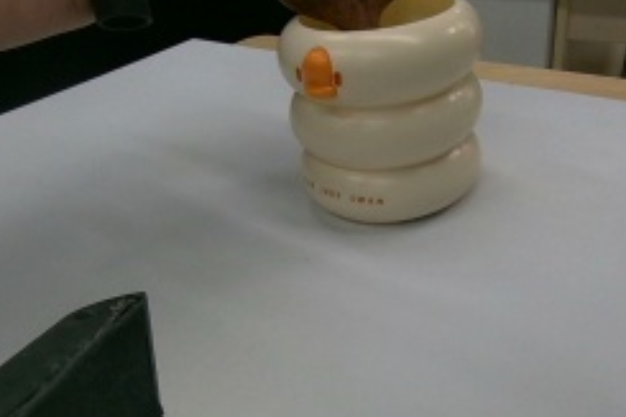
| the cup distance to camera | 0.26 metres |
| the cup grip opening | 0.10 metres |
